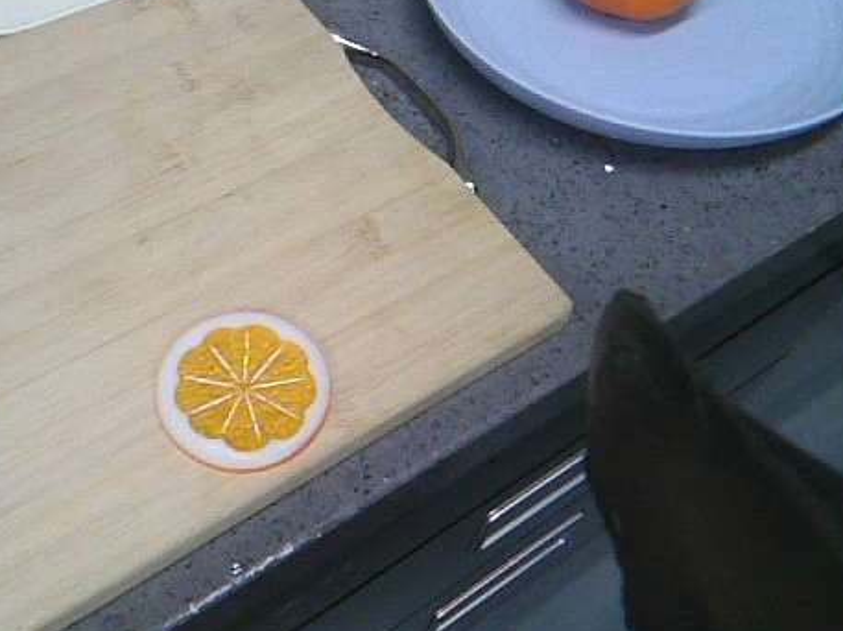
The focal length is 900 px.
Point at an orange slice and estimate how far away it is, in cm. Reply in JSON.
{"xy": [242, 399], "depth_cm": 30.2}
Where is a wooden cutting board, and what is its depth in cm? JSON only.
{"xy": [152, 163], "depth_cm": 36.6}
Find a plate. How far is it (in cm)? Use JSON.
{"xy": [786, 39], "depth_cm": 43.5}
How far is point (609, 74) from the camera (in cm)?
42.0
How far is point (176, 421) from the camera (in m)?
0.298
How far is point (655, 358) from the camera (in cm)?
9.3
